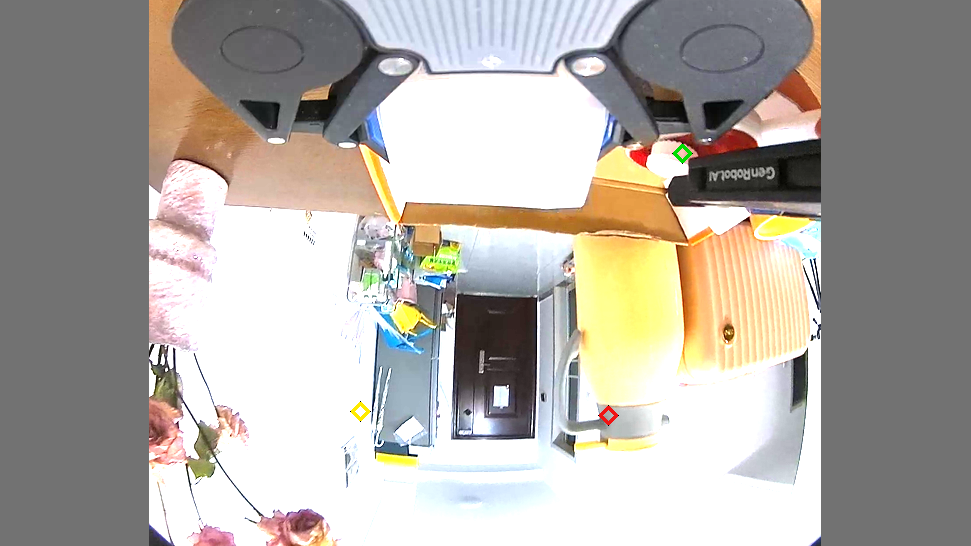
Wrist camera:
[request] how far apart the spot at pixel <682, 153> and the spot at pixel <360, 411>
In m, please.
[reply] 2.49 m.
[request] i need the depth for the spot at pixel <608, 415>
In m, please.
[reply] 0.35 m.
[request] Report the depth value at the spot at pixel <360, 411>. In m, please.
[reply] 2.15 m.
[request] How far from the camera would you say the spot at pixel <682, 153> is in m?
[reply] 0.18 m.
